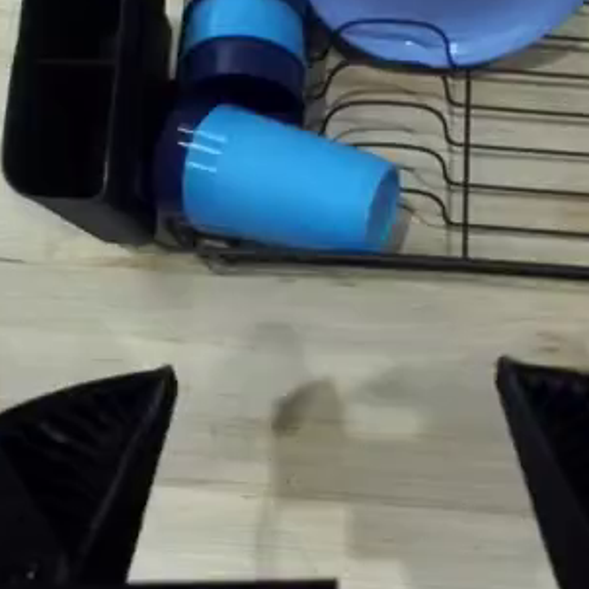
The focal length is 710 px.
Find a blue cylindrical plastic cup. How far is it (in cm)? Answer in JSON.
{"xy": [264, 182], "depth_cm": 37.0}
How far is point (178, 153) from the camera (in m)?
0.379
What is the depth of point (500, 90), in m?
0.482
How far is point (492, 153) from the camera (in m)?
0.475
